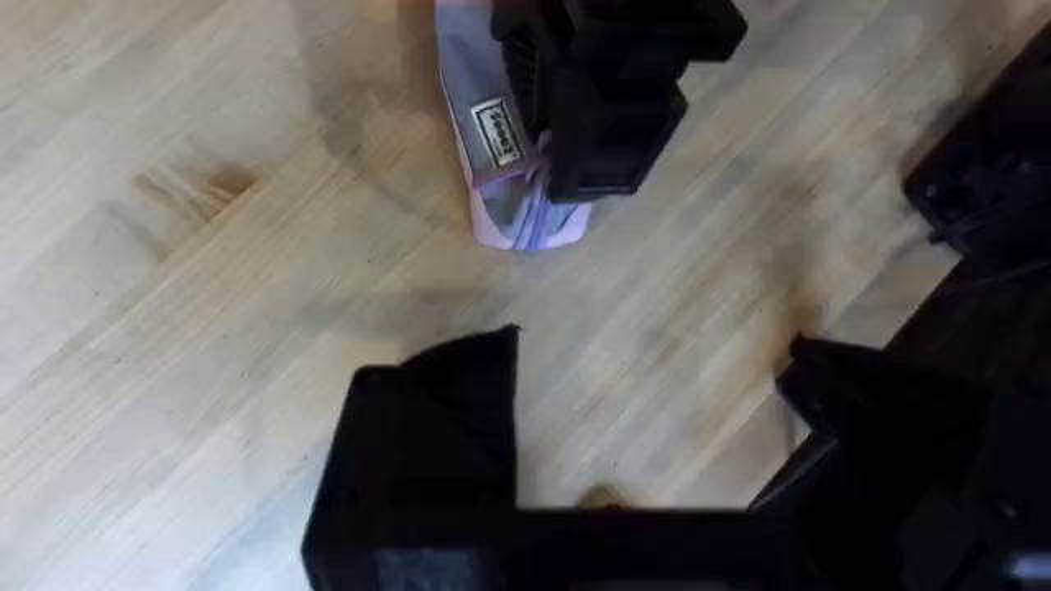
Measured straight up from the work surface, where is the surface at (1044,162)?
2.1 inches.
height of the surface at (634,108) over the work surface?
6.3 inches.
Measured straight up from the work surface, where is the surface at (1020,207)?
1.4 inches.
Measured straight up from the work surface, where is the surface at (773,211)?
0.0 inches.
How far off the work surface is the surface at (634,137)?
5.8 inches.
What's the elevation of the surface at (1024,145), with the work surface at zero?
1.7 inches.
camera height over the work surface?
14.6 inches.
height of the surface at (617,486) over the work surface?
0.0 inches.
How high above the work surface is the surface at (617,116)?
6.2 inches.
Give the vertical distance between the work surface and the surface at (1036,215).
1.5 inches.
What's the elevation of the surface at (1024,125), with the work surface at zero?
1.6 inches.
